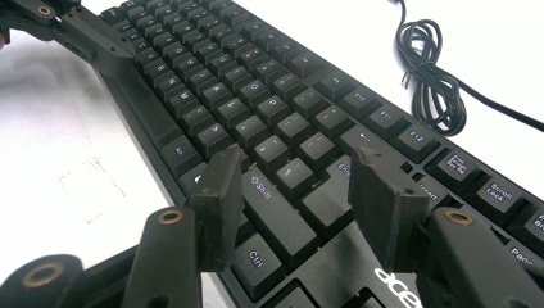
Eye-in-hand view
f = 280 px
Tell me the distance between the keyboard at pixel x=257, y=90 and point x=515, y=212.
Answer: 139 mm
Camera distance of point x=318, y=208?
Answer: 122 mm
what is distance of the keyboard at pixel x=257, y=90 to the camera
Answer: 170 mm
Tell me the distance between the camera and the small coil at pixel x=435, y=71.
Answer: 179 mm
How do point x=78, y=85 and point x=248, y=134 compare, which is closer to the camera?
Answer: point x=248, y=134
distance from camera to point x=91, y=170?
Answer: 171 mm
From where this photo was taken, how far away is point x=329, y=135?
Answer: 147 mm
